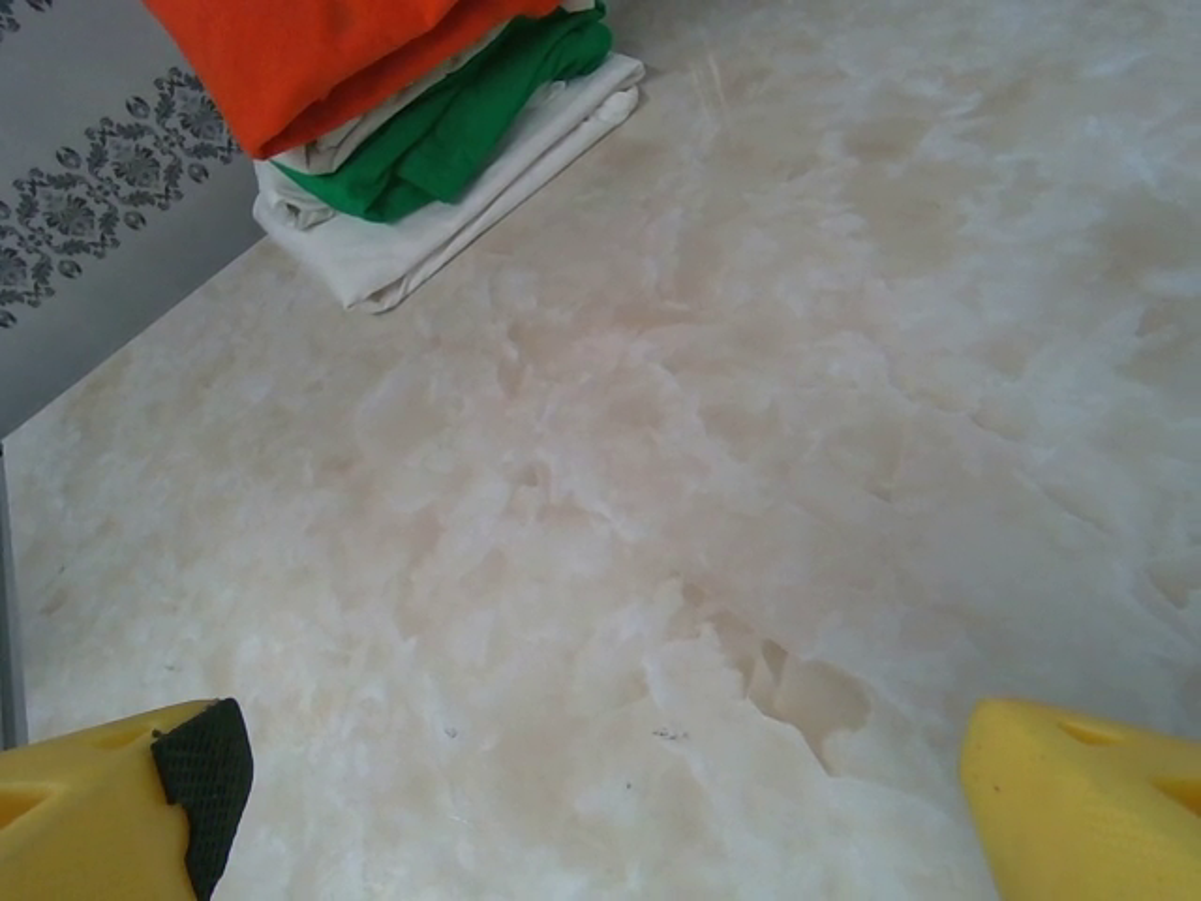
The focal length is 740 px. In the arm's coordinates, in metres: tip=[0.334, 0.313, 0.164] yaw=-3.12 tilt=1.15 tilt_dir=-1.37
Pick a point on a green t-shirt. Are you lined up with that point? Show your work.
Green t-shirt: pixel (460, 132)
Where the gripper would land if lowered straight down: (797, 895)
Error right in the image ≈ -0.125 m
Error up in the image ≈ 0.394 m
Image right, in the arm's axes = (cos(yaw), sin(yaw)) = (cos(-3.12), sin(-3.12)) = (-1.000, -0.022)
Image up, in the arm's axes = (-sin(yaw), cos(yaw)) = (0.022, -1.000)
Move = error right × image right + error up × image up = -0.125 × (-1.000, -0.022) + 0.394 × (0.022, -1.000) = (0.134, -0.391) m
Goal = tip + move = (0.334, 0.313) + (0.134, -0.391) = (0.468, -0.078) m
Distance to move = √(0.134² + (-0.391)²) = 0.413 m
Lined up (within 0.02 m)? 0.413 ≥ 0.02, so no
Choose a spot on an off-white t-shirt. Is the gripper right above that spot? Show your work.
Off-white t-shirt: pixel (441, 214)
Where the gripper would land if lowered straight down: (797, 895)
Error right in the image ≈ -0.145 m
Error up in the image ≈ 0.355 m
Image right, in the arm's axes = (cos(yaw), sin(yaw)) = (cos(-3.12), sin(-3.12)) = (-1.000, -0.022)
Image up, in the arm's axes = (-sin(yaw), cos(yaw)) = (0.022, -1.000)
Move = error right × image right + error up × image up = -0.145 × (-1.000, -0.022) + 0.355 × (0.022, -1.000) = (0.153, -0.352) m
Goal = tip + move = (0.334, 0.313) + (0.153, -0.352) = (0.487, -0.039) m
Distance to move = √(0.153² + (-0.352)²) = 0.384 m
Lined up (within 0.02 m)? 0.384 ≥ 0.02, so no
